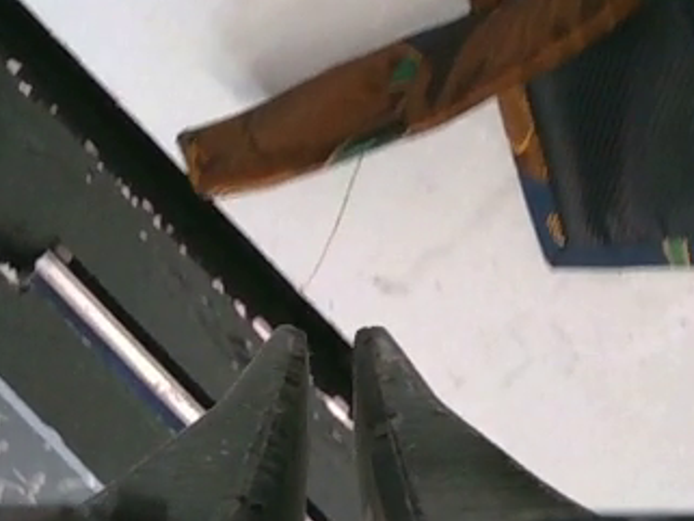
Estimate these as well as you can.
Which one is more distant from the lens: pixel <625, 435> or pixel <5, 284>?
Farther: pixel <5, 284>
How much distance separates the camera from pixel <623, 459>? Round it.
Depth: 8 in.
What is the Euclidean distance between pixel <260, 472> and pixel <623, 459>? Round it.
My estimate is 6 in.
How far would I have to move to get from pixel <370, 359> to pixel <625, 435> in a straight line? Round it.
That's roughly 4 in.
